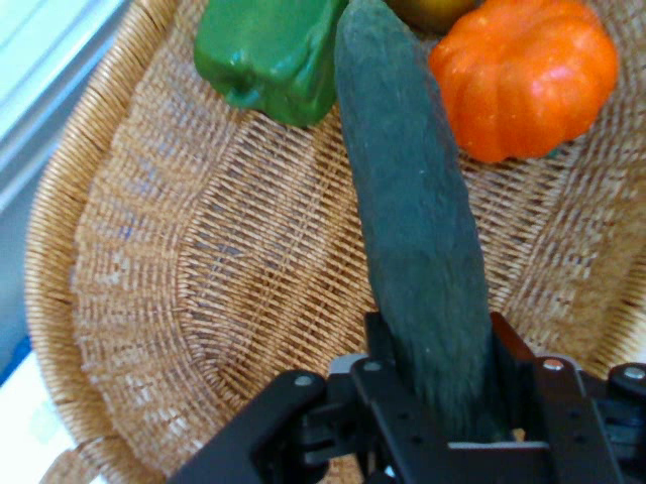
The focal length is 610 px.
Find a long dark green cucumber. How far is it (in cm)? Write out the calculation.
Location: (419, 232)
Edge pixels: (364, 233), (469, 210)
Span in the image = √((469 - 364)² + (233 - 210)²) = 107 px
True span ≈ 3.0 cm
Depth = focal length × true span / span in the image = 610 × 3.0 / 107 = 17.1 cm
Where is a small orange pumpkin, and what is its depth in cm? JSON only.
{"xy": [526, 76], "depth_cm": 26.3}
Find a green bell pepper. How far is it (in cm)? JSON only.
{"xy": [266, 49], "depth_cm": 29.4}
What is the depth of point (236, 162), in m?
0.351
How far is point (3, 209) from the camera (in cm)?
39.6
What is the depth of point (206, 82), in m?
0.344
